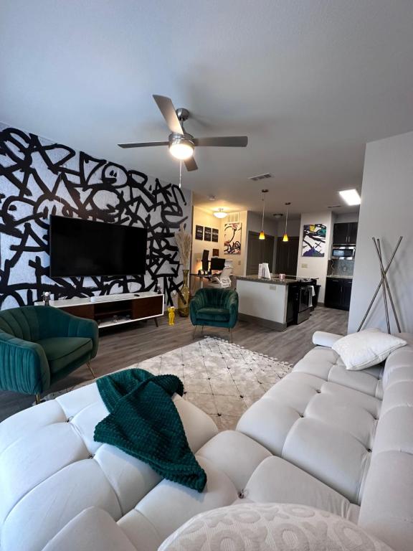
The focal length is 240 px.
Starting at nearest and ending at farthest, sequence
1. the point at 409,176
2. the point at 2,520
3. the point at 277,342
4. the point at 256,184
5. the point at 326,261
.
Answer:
1. the point at 2,520
2. the point at 409,176
3. the point at 277,342
4. the point at 256,184
5. the point at 326,261

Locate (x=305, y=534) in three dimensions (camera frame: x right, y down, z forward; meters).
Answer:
(0.20, 0.54, 0.49)

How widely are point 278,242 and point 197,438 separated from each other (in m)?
8.40

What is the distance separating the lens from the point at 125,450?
1006 mm

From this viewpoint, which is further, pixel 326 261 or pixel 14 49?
pixel 326 261

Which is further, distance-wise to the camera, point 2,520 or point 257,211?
point 257,211

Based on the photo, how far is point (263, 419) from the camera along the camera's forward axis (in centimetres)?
126

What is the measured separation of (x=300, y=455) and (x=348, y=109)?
2.89 m

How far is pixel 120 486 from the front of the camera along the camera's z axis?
0.88m

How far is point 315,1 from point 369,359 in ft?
7.73

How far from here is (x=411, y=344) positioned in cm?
175

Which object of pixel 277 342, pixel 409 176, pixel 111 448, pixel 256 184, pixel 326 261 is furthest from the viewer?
pixel 326 261

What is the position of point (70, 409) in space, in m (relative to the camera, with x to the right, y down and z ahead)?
(-0.75, 0.74, 1.30)

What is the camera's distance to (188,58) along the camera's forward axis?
5.90 feet

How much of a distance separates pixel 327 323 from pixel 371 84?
13.6 ft

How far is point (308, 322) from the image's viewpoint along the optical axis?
4957mm

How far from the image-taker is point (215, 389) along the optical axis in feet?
7.50

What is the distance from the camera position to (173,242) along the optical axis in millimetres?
4992

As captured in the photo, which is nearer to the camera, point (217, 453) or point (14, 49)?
point (217, 453)

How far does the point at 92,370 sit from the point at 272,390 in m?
1.92

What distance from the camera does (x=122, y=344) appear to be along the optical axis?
11.1ft

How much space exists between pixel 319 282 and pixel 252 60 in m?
6.25

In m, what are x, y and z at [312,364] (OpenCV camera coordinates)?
(0.85, 0.71, 1.88)
